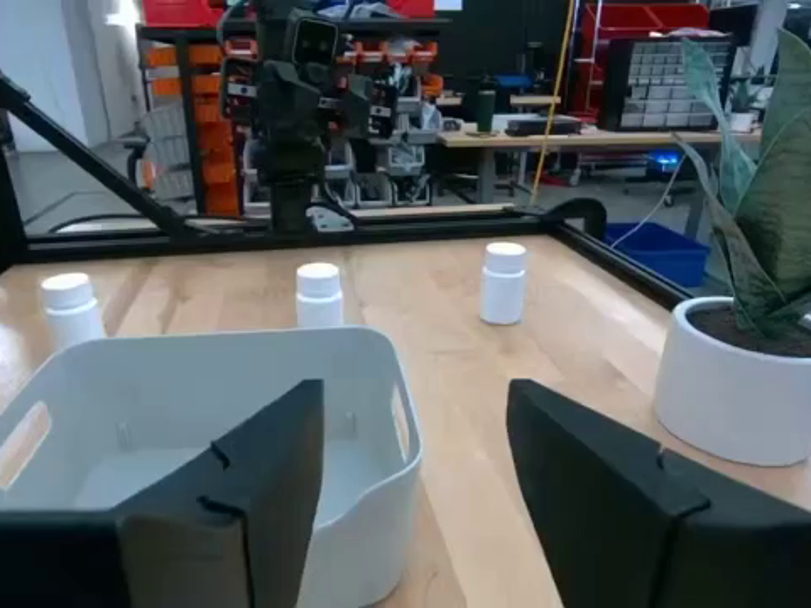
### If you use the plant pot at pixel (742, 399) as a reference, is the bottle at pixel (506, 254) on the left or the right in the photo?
left

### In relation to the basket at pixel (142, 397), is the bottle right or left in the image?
right

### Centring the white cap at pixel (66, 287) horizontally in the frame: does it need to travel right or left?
right

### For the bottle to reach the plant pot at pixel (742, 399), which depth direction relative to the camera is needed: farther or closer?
closer

